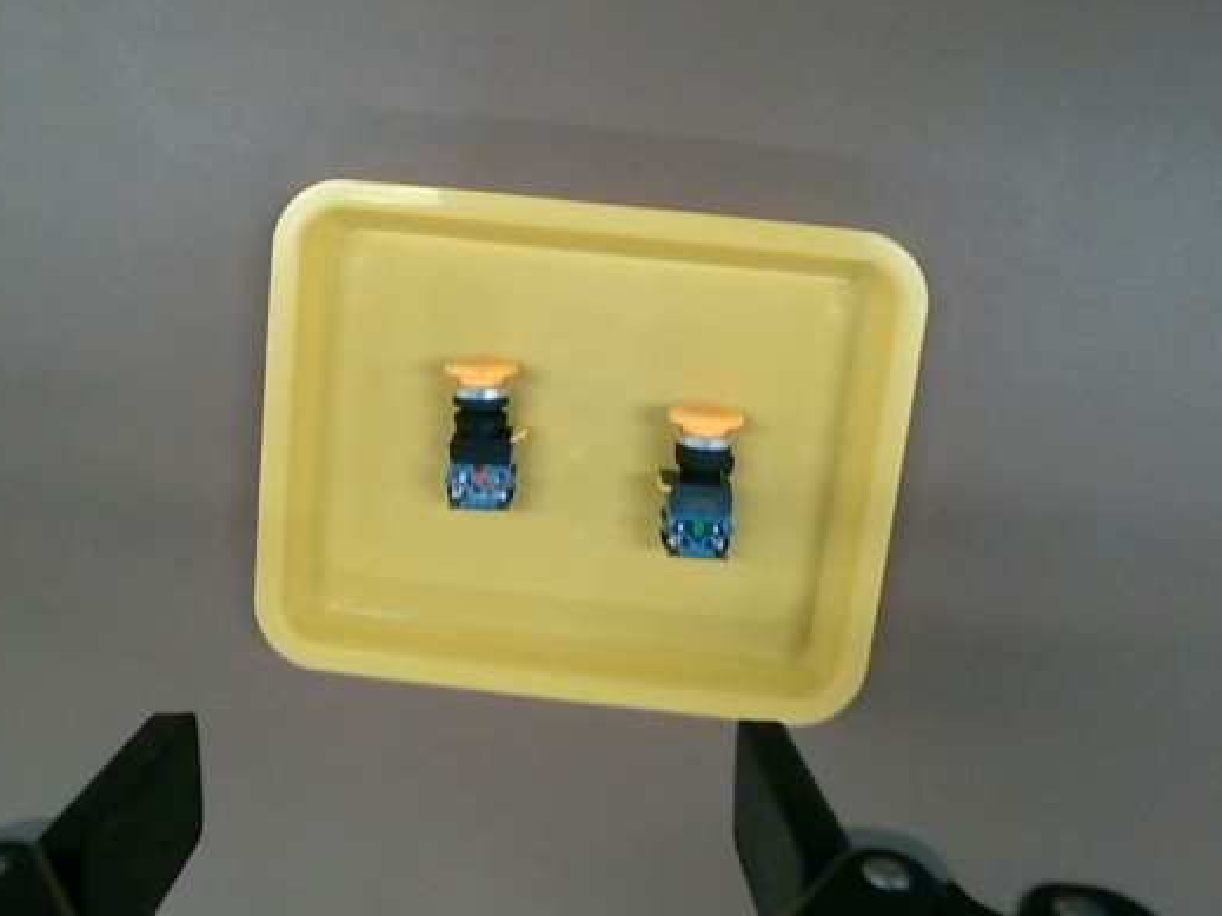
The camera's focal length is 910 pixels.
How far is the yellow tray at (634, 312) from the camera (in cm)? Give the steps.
Physical span ≈ 33.1 cm
Edges: (263, 421), (896, 483)
Span in the image = √((896 - 263)² + (483 - 421)²) = 636 px
Distance = focal length × physical span / span in the image = 910 × 33.1 / 636 = 47.4 cm
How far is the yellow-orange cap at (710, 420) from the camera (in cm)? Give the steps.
Physical span ≈ 3.6 cm
Edges: (672, 420), (742, 420)
Span in the image = 742 - 672 = 70 px
Distance = focal length × physical span / span in the image = 910 × 3.6 / 70 = 46.8 cm
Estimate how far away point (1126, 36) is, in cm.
45.4
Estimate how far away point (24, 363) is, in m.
0.513
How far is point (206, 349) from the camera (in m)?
0.507
